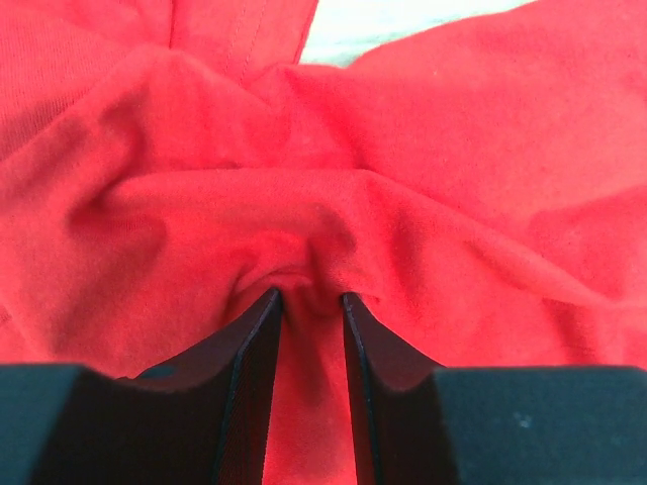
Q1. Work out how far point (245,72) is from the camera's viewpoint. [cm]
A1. 14.2 cm

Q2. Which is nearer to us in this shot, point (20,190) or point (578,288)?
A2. point (20,190)

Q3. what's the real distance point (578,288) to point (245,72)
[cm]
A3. 15.0 cm

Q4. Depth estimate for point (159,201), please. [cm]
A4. 13.5 cm

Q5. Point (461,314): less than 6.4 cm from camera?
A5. no

